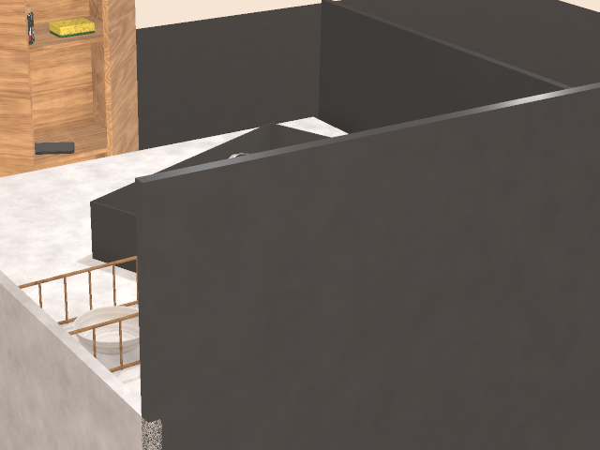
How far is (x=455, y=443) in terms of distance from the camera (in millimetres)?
2208

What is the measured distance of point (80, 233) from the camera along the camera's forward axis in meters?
2.749

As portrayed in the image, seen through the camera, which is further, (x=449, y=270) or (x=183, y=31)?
(x=183, y=31)

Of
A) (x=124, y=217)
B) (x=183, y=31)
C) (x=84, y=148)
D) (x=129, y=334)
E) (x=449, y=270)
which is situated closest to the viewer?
(x=449, y=270)

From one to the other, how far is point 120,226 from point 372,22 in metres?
0.966

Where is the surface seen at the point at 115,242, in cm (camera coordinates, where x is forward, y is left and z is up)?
(258.9, 35.4, -3.3)

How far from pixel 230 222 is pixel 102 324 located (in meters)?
0.478

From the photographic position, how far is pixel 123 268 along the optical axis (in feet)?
8.530

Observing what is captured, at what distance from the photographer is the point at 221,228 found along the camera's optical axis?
5.861 feet

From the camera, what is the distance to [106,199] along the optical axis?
2625 mm

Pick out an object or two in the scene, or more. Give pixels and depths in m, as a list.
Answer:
- bowl (110, 332): 2.342 m

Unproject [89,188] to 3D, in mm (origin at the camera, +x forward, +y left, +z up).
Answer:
(2979, 465, 80)

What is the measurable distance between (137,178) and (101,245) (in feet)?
3.055

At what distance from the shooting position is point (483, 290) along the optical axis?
2.120 m

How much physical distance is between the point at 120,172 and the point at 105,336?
805 mm

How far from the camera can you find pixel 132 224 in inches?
100.29

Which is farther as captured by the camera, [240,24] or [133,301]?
[240,24]

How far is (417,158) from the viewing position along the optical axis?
1.944 meters
